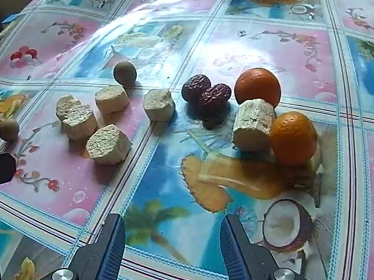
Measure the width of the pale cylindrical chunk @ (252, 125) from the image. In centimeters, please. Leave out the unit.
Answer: 2.3
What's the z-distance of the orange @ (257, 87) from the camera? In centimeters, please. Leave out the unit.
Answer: 18.7
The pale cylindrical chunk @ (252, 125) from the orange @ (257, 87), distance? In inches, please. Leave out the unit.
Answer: 1.4
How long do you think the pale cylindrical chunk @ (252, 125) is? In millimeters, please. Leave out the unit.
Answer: 36
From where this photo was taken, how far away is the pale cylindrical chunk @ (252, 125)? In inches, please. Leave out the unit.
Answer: 6.6
